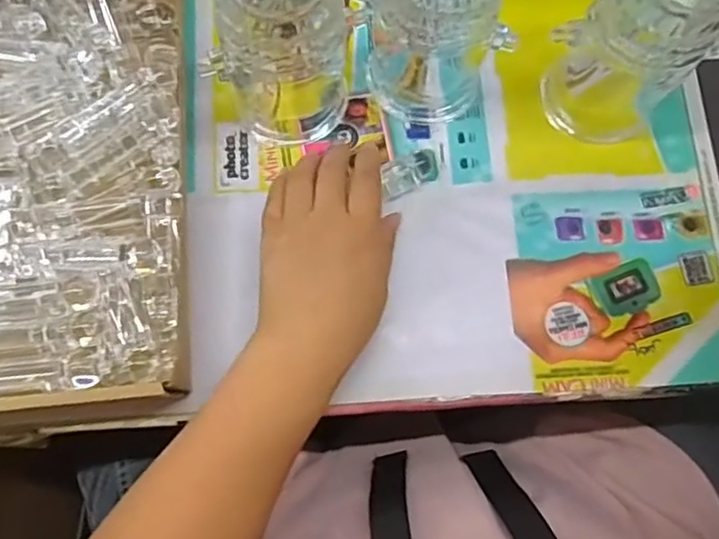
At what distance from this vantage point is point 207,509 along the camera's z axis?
0.32m

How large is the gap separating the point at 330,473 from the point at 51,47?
1.167ft

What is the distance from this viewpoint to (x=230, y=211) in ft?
1.38

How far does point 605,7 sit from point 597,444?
34.0 centimetres

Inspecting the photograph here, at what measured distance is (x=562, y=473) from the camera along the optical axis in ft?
1.62

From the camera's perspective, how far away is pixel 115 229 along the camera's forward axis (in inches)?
15.91

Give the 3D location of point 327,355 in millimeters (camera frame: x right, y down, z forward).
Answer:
(-18, 49, 360)

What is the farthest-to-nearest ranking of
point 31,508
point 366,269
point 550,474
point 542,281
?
point 31,508
point 550,474
point 542,281
point 366,269

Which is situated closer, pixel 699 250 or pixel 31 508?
pixel 699 250

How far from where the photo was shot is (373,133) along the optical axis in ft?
1.44

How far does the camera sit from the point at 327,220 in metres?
0.36

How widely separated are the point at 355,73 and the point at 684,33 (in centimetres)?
21.1

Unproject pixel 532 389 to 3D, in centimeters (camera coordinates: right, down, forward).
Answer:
(11.1, 7.6, 40.0)

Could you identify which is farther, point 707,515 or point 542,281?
point 707,515

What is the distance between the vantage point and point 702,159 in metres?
0.43

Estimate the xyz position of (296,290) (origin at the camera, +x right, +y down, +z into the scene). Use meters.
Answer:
(-0.036, 0.012, 0.361)

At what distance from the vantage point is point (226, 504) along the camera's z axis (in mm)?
329

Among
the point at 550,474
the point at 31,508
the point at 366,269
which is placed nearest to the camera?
the point at 366,269

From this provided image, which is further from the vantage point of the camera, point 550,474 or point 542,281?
point 550,474

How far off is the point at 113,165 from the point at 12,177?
5.8 cm

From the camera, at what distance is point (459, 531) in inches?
15.23

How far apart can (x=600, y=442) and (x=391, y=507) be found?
0.21 m

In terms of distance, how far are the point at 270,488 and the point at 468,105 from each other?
0.929 ft
